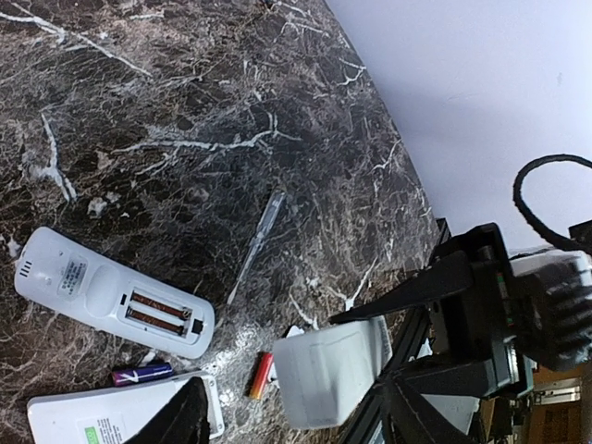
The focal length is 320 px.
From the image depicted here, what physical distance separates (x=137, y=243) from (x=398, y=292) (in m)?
0.175

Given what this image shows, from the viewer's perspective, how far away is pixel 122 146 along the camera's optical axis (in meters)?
0.216

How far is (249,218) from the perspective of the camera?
11.50 inches

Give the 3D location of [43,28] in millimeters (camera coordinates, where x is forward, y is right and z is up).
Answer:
(174, -203, 162)

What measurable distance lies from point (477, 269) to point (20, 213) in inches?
10.71

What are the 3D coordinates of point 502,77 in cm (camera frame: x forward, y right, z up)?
(52.0, 45.7, 31.1)

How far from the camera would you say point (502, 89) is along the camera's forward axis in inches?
20.88

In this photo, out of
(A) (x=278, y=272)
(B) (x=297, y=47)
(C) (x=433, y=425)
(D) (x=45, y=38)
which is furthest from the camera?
(B) (x=297, y=47)

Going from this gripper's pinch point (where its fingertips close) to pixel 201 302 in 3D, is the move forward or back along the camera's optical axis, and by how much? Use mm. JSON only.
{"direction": "forward", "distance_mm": 127}

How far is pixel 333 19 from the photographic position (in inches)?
22.85

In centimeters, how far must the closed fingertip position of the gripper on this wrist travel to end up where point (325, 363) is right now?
1.3

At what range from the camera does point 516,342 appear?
0.130 meters

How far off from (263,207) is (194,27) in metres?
0.217

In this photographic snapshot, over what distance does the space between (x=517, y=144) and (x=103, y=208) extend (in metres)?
0.751

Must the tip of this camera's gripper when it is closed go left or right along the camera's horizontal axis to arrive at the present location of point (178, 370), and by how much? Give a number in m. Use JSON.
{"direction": "left", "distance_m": 0.083}

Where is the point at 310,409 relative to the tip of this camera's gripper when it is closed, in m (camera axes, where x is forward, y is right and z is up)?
(0.001, 0.005, -0.008)

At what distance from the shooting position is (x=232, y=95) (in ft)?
1.030

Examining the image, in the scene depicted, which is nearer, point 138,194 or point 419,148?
point 138,194

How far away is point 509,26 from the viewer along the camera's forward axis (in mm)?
461

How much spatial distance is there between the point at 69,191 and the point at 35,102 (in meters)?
0.076

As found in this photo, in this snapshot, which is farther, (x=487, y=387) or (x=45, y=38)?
(x=45, y=38)

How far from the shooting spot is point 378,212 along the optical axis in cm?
47.5

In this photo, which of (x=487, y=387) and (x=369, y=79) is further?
(x=369, y=79)

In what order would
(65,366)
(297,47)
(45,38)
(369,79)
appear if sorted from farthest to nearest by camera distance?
(369,79) → (297,47) → (45,38) → (65,366)

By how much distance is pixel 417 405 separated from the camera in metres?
0.068

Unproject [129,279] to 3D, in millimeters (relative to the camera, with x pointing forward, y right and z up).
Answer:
(182, -101, -36)

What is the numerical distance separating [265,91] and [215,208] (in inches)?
6.70
